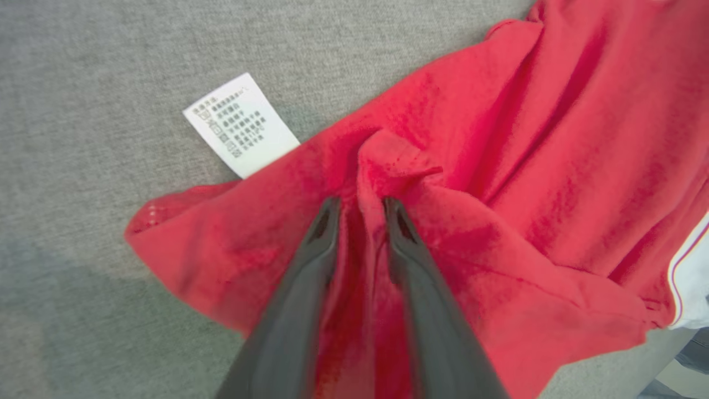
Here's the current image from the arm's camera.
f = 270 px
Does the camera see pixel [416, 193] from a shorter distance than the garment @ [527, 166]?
Yep.
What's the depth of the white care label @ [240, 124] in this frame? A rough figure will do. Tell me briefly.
About 10 centimeters from the camera.
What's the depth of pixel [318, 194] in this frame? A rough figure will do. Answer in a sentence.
It's about 10 centimeters away.
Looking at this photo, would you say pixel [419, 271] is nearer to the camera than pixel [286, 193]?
Yep.
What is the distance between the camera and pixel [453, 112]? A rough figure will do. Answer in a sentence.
I'd estimate 12 centimeters.
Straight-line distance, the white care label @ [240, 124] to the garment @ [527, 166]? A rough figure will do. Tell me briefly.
Around 13 centimeters, point to point.
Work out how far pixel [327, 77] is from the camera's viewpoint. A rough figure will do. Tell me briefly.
11 centimeters.
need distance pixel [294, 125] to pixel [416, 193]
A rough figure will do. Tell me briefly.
Roughly 5 centimeters.
